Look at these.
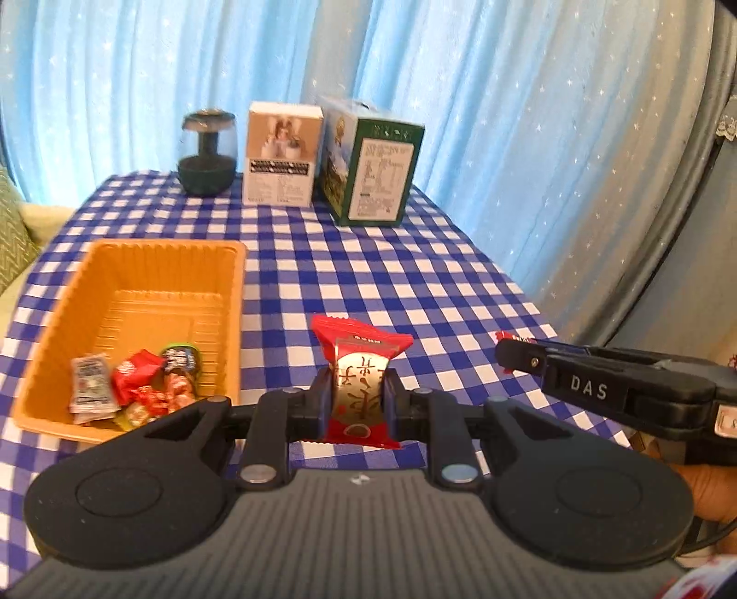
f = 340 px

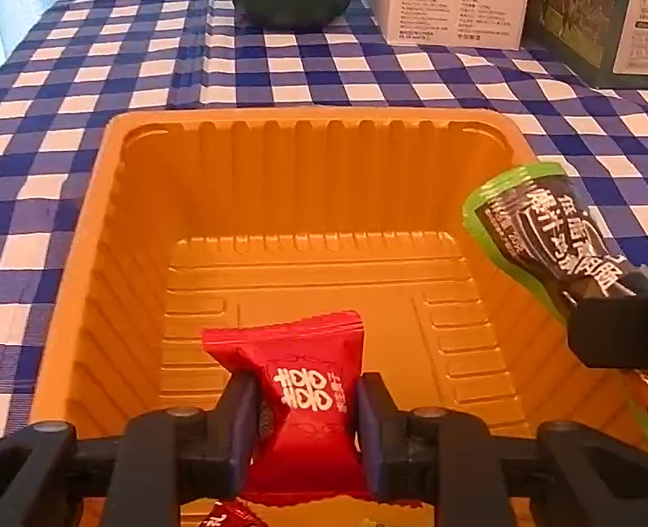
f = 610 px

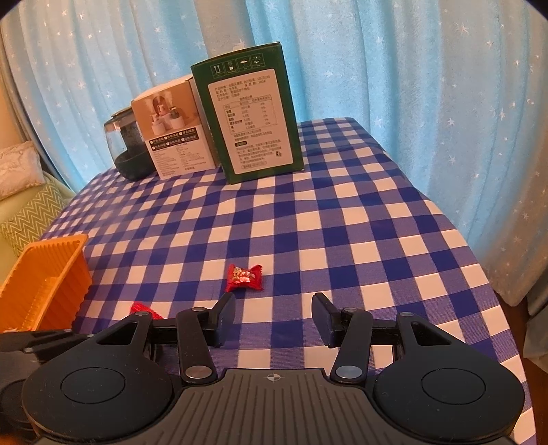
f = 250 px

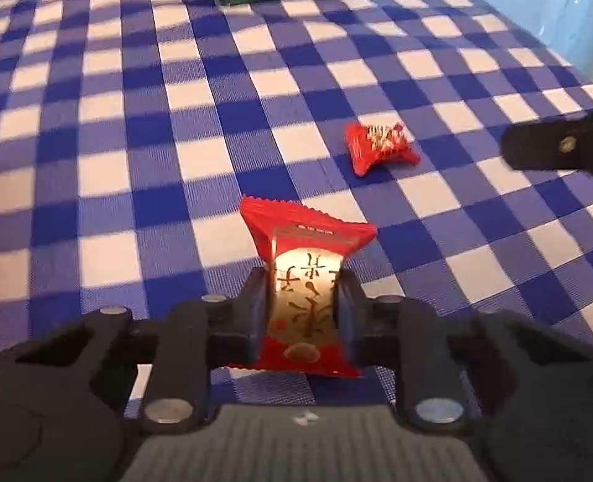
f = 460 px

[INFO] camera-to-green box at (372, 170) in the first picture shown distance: 22.2 inches
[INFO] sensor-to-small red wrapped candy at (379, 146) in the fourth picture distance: 9.7 inches
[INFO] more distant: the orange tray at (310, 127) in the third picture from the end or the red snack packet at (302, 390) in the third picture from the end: The orange tray
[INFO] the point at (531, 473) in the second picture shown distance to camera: 3.5 inches
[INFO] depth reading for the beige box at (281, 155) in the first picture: 22.9 inches
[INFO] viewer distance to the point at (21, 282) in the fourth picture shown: 7.5 inches
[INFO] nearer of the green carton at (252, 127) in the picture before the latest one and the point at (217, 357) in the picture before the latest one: The point at (217, 357) in the picture before the latest one
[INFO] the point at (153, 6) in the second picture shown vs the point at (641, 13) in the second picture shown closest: The point at (641, 13) in the second picture shown
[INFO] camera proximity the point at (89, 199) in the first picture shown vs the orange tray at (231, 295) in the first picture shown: The orange tray at (231, 295) in the first picture shown
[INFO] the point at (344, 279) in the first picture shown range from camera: 19.6 inches
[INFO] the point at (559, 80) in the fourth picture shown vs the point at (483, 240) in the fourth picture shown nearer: The point at (483, 240) in the fourth picture shown
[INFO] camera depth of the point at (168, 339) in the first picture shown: 13.7 inches
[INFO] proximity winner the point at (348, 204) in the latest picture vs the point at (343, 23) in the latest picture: The point at (348, 204) in the latest picture
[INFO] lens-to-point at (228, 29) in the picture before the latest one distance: 17.4 inches
